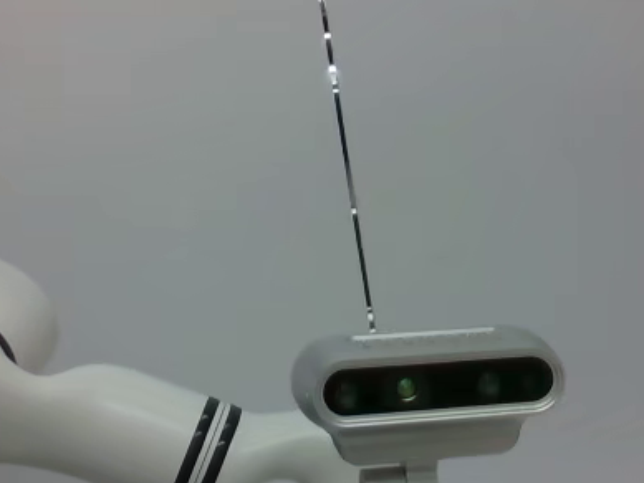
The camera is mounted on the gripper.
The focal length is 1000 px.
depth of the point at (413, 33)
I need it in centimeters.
77.4
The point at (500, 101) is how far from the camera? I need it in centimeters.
78.0
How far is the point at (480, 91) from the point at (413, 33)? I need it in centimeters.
6.9
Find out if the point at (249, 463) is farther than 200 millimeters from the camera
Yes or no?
yes
